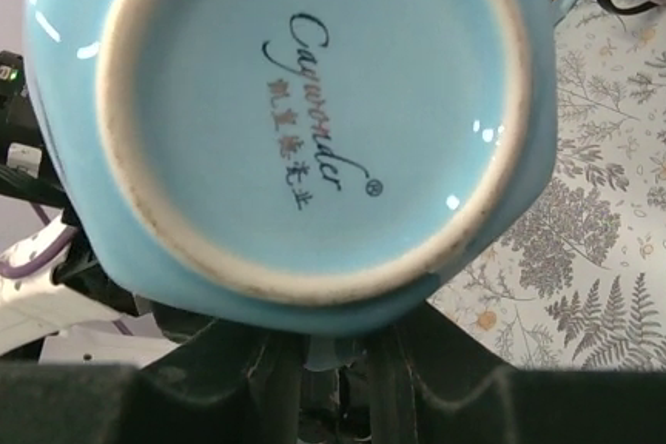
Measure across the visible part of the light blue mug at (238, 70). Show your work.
True size ≈ 5.9 cm
Edge pixels: (30, 70), (554, 70)
Size in pixels = 554 - 30 = 524 px
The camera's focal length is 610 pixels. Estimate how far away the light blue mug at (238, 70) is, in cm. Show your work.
Distance = focal length * true size / size in pixels = 610 * 5.9 / 524 = 6.9 cm
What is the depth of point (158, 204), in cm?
6.5
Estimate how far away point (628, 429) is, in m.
0.03
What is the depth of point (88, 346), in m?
0.50
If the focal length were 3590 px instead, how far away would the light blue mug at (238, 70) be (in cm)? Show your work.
Distance = focal length * true size / size in pixels = 3590 * 5.9 / 524 = 40.4 cm
